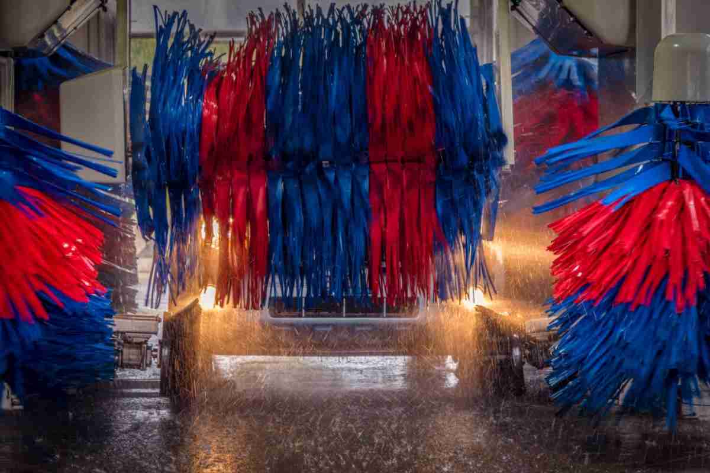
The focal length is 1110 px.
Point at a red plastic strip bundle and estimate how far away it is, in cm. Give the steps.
Position in the image: (401, 153)
Endpoints: (399, 6), (401, 302)
Span in the image = sqrt((401 - 399)^2 + (302 - 6)^2) = 296 px
Actual span: about 132.3 cm
Distance from the camera = focal length * actual span / span in the image = 1110 * 132.3 / 296 = 496.1 cm
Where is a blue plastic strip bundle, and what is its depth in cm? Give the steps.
Position in the image: (317, 156)
Endpoints: (317, 299), (319, 7)
Span in the image = sqrt((319 - 317)^2 + (299 - 7)^2) = 292 px
Actual span: about 130.7 cm
Distance from the camera = focal length * actual span / span in the image = 1110 * 130.7 / 292 = 496.8 cm
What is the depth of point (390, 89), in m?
4.896
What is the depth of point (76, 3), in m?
5.201
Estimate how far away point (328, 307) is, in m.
5.322
